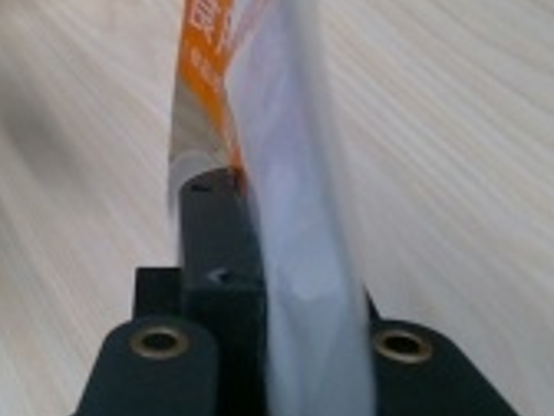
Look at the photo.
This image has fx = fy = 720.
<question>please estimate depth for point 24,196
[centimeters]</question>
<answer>approx. 27.8 cm</answer>
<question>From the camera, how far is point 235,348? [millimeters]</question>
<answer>approx. 79 mm</answer>
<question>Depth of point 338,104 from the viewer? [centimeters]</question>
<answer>approx. 30.7 cm</answer>
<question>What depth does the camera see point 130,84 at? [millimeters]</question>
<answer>approx. 314 mm</answer>
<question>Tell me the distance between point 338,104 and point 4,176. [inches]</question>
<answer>approx. 5.6 in</answer>
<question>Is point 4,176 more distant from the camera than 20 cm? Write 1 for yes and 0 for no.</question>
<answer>1</answer>
